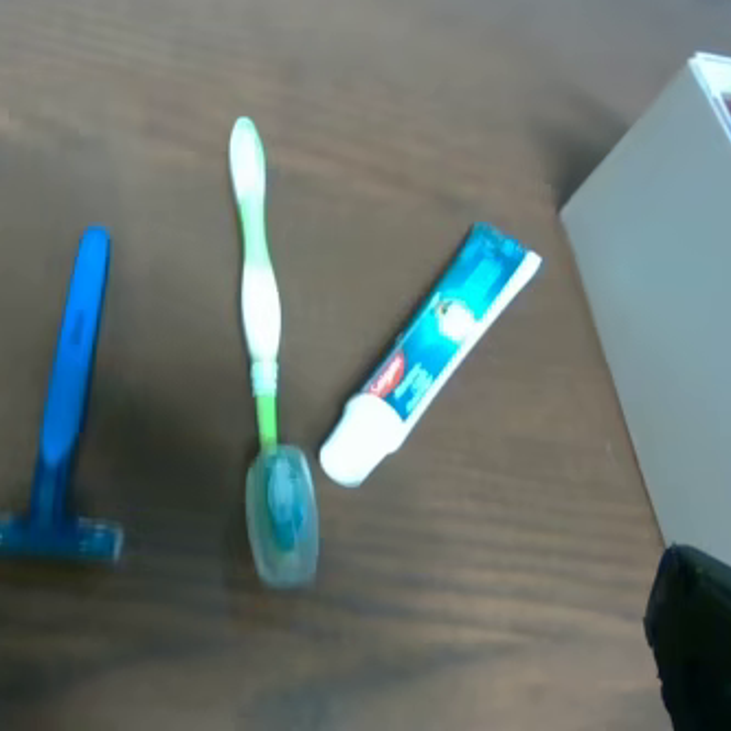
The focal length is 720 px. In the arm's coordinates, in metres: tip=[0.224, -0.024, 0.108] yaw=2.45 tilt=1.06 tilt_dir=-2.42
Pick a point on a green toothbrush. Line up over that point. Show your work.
Green toothbrush: pixel (282, 514)
Going straight down, the gripper lands at: (169, 696)
Offset right in the image: about 0.023 m
Offset up in the image: about 0.045 m
Image right, in the arm's axes = (cos(yaw), sin(yaw)) = (cos(2.45), sin(2.45)) = (-0.770, 0.638)
Image up, in the arm's axes = (-sin(yaw), cos(yaw)) = (-0.638, -0.770)
Move = offset right * image right + offset up * image up = 0.023 * (-0.770, 0.638) + 0.045 * (-0.638, -0.770) = (-0.046, -0.020) m
New position = tip + move = (0.224, -0.024) + (-0.046, -0.020) = (0.178, -0.044) m
Length of the move = sqrt((-0.046)^2 + (-0.020)^2) = 0.050 m
Lined up before the move (within 0.02 m)? 0.050 >= 0.02, so no
